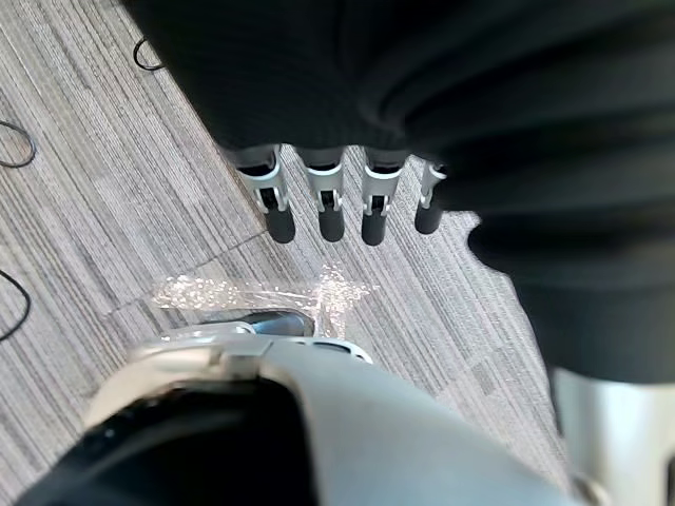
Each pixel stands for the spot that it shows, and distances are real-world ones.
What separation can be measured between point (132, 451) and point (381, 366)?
569mm

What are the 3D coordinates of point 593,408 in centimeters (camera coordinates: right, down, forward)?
(5.9, 3.5, 7.7)

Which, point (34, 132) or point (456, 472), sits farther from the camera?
point (34, 132)

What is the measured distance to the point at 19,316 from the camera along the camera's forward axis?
0.52 meters

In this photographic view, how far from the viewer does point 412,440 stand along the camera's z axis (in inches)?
3.73

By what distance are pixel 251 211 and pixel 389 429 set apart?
1.852 ft

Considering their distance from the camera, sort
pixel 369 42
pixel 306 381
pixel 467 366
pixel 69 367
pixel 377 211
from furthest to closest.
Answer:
pixel 467 366, pixel 69 367, pixel 377 211, pixel 306 381, pixel 369 42

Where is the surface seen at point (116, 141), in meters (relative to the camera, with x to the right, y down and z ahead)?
(-0.405, -0.214, 0.565)

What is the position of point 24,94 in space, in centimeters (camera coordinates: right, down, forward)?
(-54.8, -28.7, 53.5)

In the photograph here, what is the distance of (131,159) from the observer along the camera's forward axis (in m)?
0.57

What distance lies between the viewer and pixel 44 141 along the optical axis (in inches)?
21.31

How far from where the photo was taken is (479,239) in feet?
0.27

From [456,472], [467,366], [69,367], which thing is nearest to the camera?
[456,472]

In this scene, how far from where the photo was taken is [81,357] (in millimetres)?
534

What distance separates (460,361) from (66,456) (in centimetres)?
67.9

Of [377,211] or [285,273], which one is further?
[285,273]

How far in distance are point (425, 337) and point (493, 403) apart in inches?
8.50

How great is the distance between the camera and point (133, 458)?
0.379 feet

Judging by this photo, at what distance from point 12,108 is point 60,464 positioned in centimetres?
70.0

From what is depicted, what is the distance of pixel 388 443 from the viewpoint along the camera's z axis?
0.09 meters

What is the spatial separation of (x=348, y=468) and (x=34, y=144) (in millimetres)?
740

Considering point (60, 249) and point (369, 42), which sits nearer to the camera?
point (369, 42)

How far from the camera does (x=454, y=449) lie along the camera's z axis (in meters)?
0.09
